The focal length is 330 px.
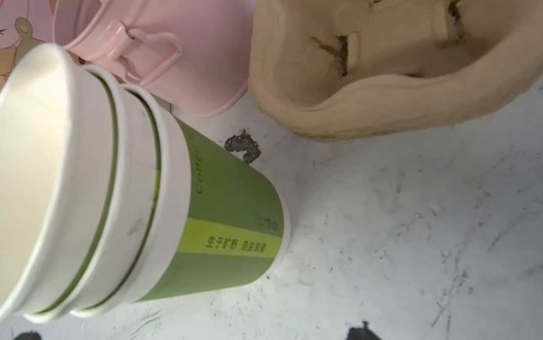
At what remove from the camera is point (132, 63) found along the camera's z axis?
17.9 centimetres

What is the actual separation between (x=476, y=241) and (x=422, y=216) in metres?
0.02

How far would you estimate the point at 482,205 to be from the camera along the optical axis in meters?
0.16

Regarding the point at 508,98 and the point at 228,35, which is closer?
the point at 508,98

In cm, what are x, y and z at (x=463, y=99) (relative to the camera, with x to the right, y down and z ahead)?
(5.5, -2.0, 11.5)

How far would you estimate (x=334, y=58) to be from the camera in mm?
180

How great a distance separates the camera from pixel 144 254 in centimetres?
10.0

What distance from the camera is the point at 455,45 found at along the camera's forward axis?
15.8cm

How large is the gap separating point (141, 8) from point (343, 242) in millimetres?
153

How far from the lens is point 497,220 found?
0.16 m

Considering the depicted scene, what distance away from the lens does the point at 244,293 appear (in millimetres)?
204

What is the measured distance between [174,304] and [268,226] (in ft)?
0.36

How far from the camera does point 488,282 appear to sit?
0.500 ft

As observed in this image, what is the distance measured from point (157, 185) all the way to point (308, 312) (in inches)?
4.59

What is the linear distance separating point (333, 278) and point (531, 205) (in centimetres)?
8.1

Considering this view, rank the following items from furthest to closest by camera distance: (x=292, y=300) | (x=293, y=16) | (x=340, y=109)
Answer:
(x=292, y=300), (x=293, y=16), (x=340, y=109)

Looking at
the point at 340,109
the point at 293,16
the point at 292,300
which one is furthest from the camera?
the point at 292,300

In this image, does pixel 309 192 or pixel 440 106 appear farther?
pixel 309 192

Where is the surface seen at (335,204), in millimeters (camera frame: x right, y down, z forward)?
(31, 17, 189)

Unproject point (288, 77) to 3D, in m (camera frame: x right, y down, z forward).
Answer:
(0.007, -0.041, 0.160)

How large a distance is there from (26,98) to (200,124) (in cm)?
15.6

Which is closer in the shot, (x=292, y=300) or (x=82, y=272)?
(x=82, y=272)

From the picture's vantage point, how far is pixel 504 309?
0.15m
